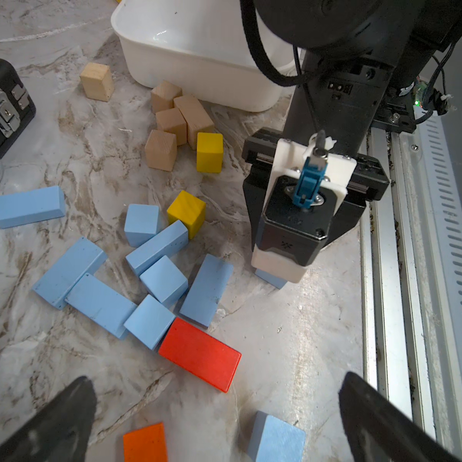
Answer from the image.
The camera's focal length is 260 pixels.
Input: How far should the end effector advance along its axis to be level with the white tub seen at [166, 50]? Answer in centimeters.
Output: 30.9 cm
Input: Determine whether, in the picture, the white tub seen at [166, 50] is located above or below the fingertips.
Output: above
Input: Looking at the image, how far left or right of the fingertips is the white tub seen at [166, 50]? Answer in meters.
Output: left: 0.061 m
